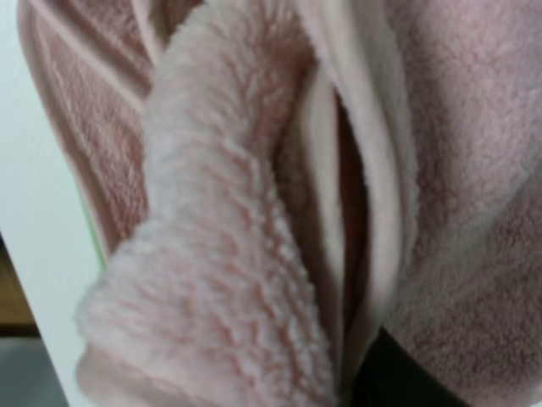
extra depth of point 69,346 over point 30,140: 0.045 m.
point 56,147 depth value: 0.230 m.
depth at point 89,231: 0.245 m.
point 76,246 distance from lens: 0.252 m.
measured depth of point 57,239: 0.253 m.
